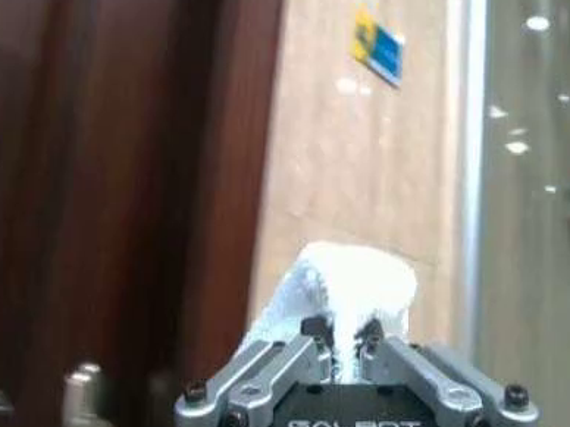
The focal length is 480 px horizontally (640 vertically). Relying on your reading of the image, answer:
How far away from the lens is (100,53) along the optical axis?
562 mm

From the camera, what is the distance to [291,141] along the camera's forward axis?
64.4 centimetres

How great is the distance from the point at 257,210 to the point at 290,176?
81mm

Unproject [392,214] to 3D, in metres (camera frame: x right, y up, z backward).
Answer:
(0.182, 0.000, -0.788)

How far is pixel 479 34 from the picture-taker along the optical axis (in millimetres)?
990

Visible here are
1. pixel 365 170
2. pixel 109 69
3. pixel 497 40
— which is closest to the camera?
pixel 109 69

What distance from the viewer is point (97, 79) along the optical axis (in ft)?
1.837

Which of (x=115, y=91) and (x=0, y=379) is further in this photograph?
(x=115, y=91)

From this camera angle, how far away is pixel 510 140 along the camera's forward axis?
0.927 metres

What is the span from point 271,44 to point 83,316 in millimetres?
324

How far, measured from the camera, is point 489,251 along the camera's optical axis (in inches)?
36.14

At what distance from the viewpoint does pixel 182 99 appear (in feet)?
2.007

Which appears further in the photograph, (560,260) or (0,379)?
(560,260)

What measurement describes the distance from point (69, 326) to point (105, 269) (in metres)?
0.057

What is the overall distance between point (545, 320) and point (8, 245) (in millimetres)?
815

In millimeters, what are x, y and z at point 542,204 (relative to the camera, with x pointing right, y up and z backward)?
(481, 13, -858)

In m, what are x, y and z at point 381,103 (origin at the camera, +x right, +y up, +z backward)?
(0.162, 0.139, -0.780)

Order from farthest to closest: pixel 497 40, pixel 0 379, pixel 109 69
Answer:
pixel 497 40, pixel 109 69, pixel 0 379

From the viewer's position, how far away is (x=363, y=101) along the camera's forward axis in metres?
0.750

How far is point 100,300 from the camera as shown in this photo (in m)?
0.554

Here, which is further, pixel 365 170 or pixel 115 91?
pixel 365 170

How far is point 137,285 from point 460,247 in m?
0.632

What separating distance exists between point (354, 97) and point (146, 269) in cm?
36.5
